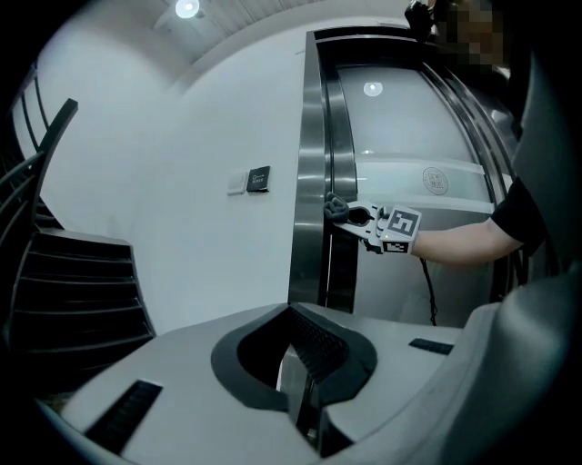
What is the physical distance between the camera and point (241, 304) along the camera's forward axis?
1.278 ft

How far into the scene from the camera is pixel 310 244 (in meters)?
0.311

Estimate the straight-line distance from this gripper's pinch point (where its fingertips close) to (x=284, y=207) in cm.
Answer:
30.2

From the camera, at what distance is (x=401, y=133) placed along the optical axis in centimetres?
44.4

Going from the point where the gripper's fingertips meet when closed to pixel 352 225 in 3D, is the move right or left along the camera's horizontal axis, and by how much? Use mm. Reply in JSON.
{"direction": "right", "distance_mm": 132}

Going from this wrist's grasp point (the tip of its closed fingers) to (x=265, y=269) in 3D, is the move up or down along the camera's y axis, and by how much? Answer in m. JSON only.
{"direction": "down", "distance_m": 0.059}

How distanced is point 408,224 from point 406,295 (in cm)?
33.8

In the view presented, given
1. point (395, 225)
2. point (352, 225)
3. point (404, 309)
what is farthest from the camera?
point (404, 309)

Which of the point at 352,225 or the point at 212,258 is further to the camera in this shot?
the point at 212,258

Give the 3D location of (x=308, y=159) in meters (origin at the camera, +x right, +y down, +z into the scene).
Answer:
(0.048, -0.190, 0.345)

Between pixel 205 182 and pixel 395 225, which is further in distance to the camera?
pixel 205 182

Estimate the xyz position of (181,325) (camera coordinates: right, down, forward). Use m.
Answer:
(-0.564, 0.495, 0.507)

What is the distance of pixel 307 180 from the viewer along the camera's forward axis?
337 mm

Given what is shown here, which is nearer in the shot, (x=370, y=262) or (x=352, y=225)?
(x=352, y=225)

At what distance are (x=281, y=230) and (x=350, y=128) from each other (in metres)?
0.579

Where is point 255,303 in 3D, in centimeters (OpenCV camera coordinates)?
(-10.4, 22.0, 37.1)

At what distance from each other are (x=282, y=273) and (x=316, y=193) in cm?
22.5

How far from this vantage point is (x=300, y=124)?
377 mm

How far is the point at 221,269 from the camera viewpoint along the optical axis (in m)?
0.441

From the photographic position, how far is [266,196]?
41.7 cm

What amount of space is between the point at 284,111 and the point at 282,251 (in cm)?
55.3

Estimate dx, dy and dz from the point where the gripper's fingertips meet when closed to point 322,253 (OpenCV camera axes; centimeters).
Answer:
(6.2, 0.1, 18.9)

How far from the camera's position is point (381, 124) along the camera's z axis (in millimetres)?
480

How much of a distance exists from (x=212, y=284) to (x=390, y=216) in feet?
1.906

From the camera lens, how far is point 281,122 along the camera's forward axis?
0.452 metres

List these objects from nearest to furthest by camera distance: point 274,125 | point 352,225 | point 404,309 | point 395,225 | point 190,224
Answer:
point 395,225
point 352,225
point 404,309
point 274,125
point 190,224

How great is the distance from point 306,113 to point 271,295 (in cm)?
57.9
